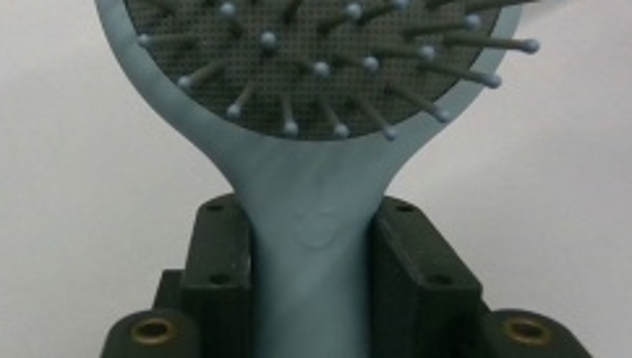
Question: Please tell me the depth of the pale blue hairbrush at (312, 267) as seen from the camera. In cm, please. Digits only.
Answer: 9.0

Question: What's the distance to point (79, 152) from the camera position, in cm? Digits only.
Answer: 23.6

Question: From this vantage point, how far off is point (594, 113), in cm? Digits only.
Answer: 25.6

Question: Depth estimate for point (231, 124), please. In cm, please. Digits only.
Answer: 8.6

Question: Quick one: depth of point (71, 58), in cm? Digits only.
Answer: 27.5

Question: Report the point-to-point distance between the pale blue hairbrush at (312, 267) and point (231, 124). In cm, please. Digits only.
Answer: 2.6

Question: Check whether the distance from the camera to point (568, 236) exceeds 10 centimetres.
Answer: yes

